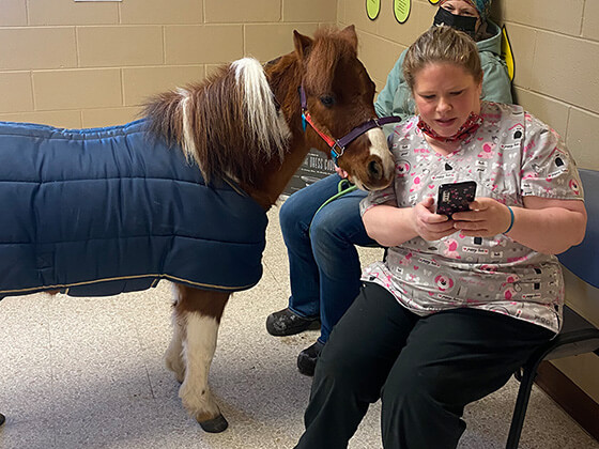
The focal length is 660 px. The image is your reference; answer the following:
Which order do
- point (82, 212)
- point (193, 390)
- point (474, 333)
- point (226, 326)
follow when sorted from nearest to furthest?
1. point (474, 333)
2. point (82, 212)
3. point (193, 390)
4. point (226, 326)

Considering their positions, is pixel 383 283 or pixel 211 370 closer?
pixel 383 283

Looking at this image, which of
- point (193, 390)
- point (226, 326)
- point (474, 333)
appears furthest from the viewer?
point (226, 326)

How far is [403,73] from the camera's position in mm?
1482

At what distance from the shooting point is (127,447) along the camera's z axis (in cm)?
192

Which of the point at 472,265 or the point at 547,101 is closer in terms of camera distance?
the point at 472,265

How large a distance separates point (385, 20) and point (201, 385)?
2161 mm

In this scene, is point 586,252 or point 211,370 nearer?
point 586,252

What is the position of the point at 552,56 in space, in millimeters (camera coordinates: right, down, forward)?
(777, -518, 2015)

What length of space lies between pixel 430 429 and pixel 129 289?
905 mm

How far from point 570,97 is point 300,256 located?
1.02 meters

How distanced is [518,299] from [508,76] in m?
1.02

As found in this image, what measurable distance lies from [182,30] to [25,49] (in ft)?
2.75

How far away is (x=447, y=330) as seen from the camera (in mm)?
1444

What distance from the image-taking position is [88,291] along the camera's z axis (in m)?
1.80

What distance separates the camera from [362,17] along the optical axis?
3656mm

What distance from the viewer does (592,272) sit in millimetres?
1704

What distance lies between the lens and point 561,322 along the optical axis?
4.92ft

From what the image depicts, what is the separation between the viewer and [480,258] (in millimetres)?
1457

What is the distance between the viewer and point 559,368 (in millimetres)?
2108

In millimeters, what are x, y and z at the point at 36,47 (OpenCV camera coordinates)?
(-1400, -945, 3597)

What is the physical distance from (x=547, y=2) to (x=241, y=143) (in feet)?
3.47

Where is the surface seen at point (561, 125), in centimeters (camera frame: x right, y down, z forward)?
(80, -30, 201)
